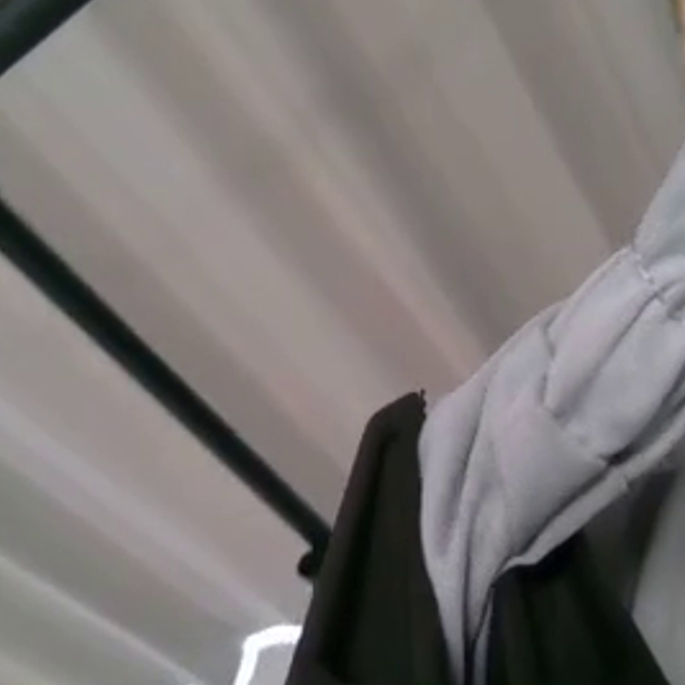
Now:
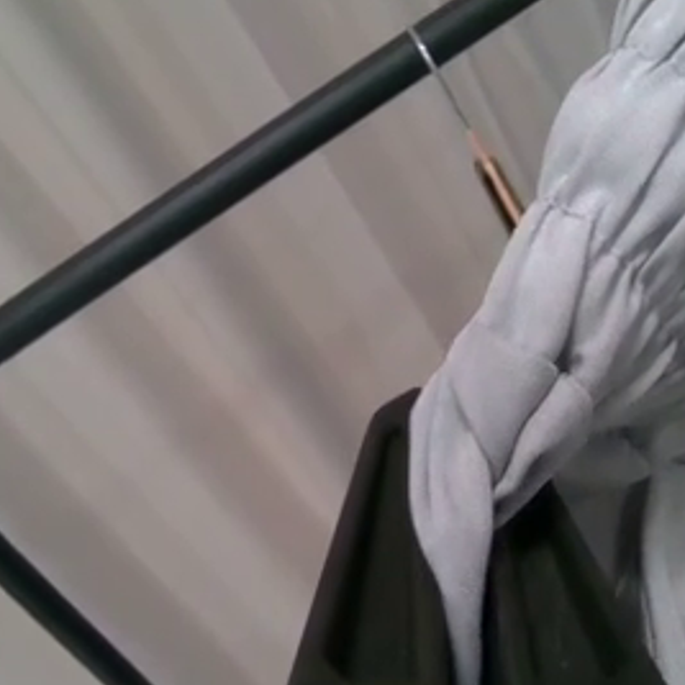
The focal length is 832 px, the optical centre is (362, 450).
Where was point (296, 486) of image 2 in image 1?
[343, 230]
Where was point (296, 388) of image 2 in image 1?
[347, 119]
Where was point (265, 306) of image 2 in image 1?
[315, 19]
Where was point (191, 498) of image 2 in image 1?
[233, 240]
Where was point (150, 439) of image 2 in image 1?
[188, 173]
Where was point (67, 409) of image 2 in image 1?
[100, 135]
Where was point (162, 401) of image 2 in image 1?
[202, 129]
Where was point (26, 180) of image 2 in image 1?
out of view
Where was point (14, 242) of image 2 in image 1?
out of view
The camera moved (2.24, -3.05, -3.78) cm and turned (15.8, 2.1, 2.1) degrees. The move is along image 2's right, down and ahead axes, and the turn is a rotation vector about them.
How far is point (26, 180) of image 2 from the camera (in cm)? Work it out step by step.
Match in image 1: out of view, so can't triangulate
Estimated depth ≈ 91.5 cm
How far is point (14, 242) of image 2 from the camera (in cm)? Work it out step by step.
Match in image 1: out of view, so can't triangulate
Estimated depth ≈ 93.4 cm
